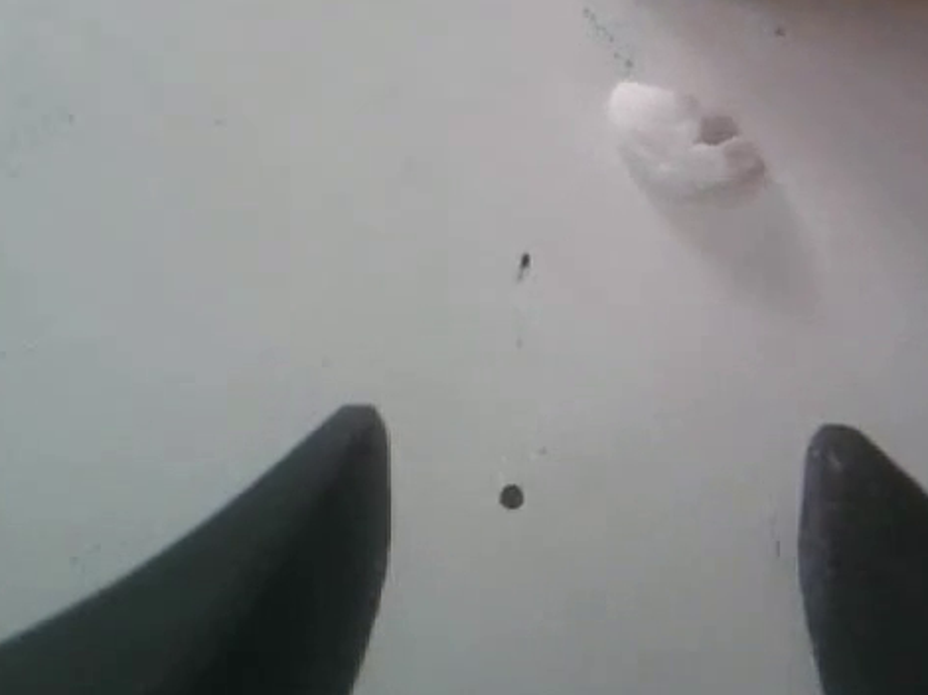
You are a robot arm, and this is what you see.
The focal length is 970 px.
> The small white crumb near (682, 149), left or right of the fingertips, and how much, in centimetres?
right 1.6 centimetres
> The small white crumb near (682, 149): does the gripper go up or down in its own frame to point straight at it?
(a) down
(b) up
b
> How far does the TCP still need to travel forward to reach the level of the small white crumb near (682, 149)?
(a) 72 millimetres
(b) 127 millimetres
a
